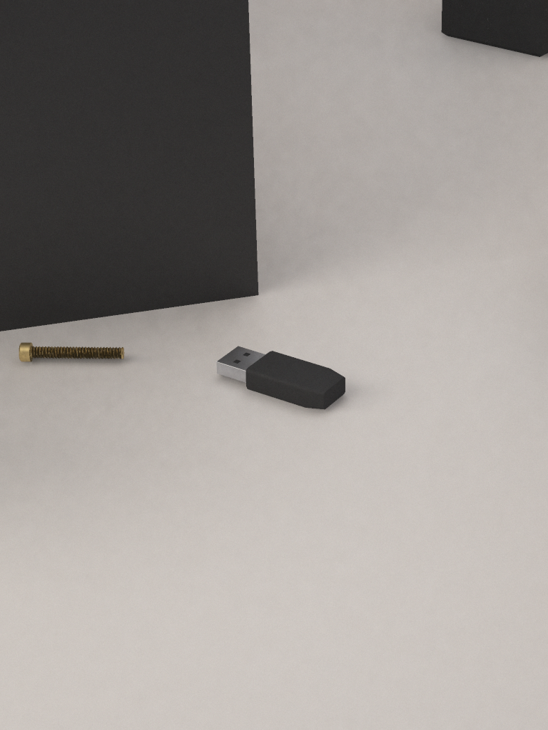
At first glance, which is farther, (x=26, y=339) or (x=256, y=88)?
(x=256, y=88)

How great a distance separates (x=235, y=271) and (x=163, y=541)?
0.472 ft

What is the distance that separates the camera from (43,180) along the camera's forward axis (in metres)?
0.587

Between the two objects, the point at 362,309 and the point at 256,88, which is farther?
the point at 256,88

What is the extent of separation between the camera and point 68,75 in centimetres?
57.3

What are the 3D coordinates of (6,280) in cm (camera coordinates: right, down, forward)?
(-8.7, -2.7, 60.1)

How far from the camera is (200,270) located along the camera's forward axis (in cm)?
61.7

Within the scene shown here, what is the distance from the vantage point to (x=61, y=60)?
0.570m

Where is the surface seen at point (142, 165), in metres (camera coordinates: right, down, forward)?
(-0.042, -0.064, 0.593)

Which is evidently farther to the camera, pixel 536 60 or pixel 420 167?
pixel 536 60

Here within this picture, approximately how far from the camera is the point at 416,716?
43.6cm

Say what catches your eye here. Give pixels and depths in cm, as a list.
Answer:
- plug [283,377]: 56.2 cm

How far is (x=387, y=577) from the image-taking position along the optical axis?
48.4cm

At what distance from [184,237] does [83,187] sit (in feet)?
0.128

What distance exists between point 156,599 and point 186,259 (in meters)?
0.165

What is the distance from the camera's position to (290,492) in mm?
520

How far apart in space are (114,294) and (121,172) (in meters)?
0.044

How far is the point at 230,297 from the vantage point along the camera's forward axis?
62.4cm
